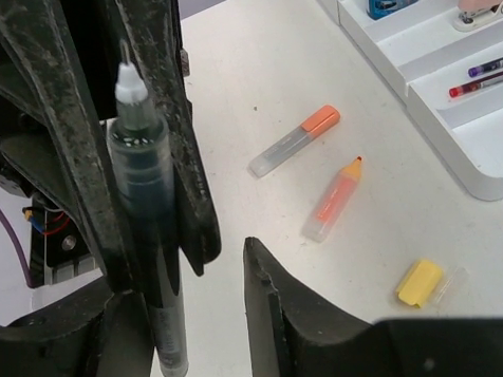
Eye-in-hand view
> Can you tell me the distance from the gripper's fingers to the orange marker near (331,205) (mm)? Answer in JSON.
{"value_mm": 288}
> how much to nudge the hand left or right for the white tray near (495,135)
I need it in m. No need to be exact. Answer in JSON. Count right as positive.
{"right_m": 0.28}
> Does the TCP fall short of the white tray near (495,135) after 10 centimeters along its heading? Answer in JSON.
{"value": true}
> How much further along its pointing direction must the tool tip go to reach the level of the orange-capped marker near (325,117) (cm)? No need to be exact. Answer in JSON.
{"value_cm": 28}
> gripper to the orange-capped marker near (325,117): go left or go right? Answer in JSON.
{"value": "right"}
